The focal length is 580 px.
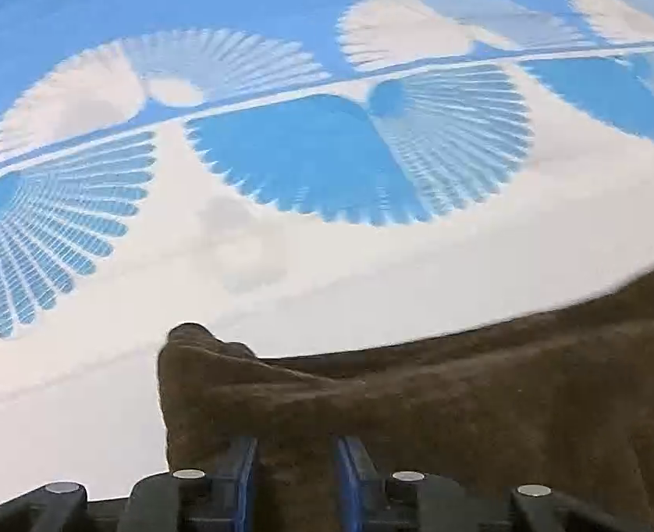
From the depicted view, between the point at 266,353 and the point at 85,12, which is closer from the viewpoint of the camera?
the point at 266,353

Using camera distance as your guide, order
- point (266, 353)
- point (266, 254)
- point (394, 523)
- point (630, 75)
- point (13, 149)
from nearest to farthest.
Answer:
point (394, 523) → point (266, 353) → point (266, 254) → point (13, 149) → point (630, 75)

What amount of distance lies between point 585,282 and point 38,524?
1.018 feet

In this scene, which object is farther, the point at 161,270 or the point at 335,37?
the point at 335,37

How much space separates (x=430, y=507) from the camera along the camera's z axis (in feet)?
0.304

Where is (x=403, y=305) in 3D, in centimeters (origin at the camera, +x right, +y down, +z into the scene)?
(4.0, 2.0, 30.0)

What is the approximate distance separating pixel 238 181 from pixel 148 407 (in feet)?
0.525

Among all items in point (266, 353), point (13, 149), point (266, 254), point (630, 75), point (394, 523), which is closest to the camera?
point (394, 523)

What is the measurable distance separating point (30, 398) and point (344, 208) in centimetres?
20.6

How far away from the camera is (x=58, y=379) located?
0.262m

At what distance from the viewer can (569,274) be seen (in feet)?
1.042

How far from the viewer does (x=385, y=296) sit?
0.303 meters

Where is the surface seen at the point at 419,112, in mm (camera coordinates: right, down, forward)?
(68, -114, 413)

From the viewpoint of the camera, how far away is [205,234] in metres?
0.328

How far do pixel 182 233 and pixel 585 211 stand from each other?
10.09 inches

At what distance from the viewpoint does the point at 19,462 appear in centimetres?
23.1

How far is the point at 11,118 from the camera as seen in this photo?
16.00 inches

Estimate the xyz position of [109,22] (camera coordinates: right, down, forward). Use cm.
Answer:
(-21.3, -24.7, 51.3)

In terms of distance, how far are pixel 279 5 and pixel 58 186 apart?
297 millimetres

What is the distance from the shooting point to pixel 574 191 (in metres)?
0.366

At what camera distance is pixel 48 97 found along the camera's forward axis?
426 mm

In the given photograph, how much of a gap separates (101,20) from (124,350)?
0.397m
